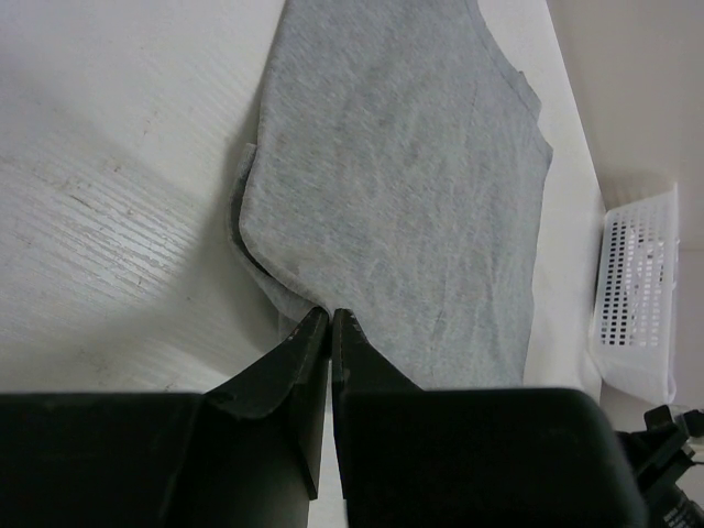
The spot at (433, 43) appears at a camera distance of 289 mm.
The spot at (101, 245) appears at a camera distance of 139 mm.
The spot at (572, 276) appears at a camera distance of 605 mm.
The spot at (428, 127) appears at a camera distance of 284 mm.
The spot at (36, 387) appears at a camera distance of 126 mm.
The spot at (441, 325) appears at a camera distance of 295 mm.
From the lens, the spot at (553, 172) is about 523 mm away.
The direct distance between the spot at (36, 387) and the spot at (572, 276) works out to 635 mm.
